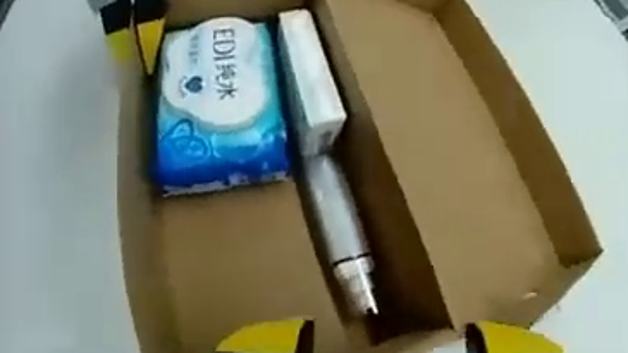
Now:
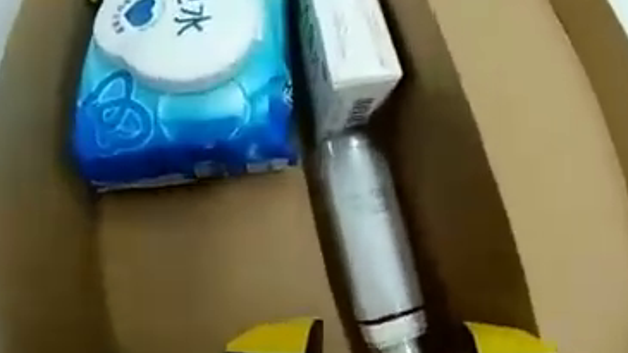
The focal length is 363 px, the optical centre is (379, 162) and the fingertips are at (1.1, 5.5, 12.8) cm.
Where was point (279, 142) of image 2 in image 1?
[281, 160]
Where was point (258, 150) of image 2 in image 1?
[268, 166]
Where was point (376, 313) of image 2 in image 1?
[341, 256]
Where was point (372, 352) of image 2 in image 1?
[340, 281]
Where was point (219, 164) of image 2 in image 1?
[244, 175]
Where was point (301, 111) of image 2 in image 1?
[292, 141]
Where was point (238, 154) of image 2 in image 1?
[257, 167]
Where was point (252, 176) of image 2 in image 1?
[262, 184]
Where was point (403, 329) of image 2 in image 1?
[359, 266]
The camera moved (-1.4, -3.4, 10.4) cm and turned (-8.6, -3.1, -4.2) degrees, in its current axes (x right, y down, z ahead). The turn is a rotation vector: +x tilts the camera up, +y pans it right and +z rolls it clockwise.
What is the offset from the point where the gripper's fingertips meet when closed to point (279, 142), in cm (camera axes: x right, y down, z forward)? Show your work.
Match in image 1: (281, 160)
Lens distortion: small
With the camera's turn undone = (281, 160) rotated by (8.6, 3.1, 4.2) degrees = (303, 99)
Parallax in y = 99 − 142 = -43 px
Pixels from centre = 99 − 162 = -63 px
Depth = (focal length × move down − pixels from centre × move ahead) / parallax = (363 × (-3.4) − (-63) × 10.4) / (-43) = (-1234.2 − (-655.2)) / (-43) = -579 / (-43) = 13.5 cm
Right of the camera = (x − centre x) × depth / focal length = (279 − 379) × 13.5 / 363 = -3.7 cm
Down from the camera = (y − centre y) × depth / focal length = (142 − 162) × 13.5 / 363 = -0.7 cm
From the fingertips = (right, down, depth) − fingertips = (-3.7, -0.7, 13.5) − (1.1, 5.5, 12.8) = (-4.8, -6.2, 0.7) cm
Is that point where the fingertips would close? no
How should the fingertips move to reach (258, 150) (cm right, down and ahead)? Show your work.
Match in image 1: (268, 166)
Lens distortion: small
With the camera's turn undone = (268, 166) rotated by (8.6, 3.1, 4.2) degrees = (290, 104)
Parallax in y = 104 − 150 = -46 px
Pixels from centre = 104 − 162 = -58 px
Depth = (focal length × move down − pixels from centre × move ahead) / parallax = (363 × (-3.4) − (-58) × 10.4) / (-46) = (-1234.2 − (-603.2)) / (-46) = -631 / (-46) = 13.7 cm
Right of the camera ≈ -4.7 cm
Down from the camera ≈ -0.5 cm
From the fingertips = (right, down, depth) − fingertips = (-4.7, -0.5, 13.7) − (1.1, 5.5, 12.8) = (-5.8, -6.0, 0.9) cm
Is that point where the fingertips would close? no
